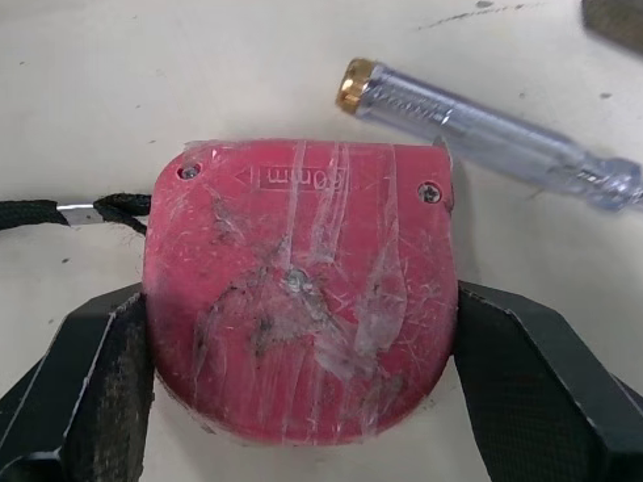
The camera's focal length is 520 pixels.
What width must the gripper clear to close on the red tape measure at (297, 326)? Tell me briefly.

The red tape measure at (297, 326) is roughly 0.055 m across.

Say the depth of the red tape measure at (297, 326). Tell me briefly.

The red tape measure at (297, 326) has a depth from the camera of 0.086 m.

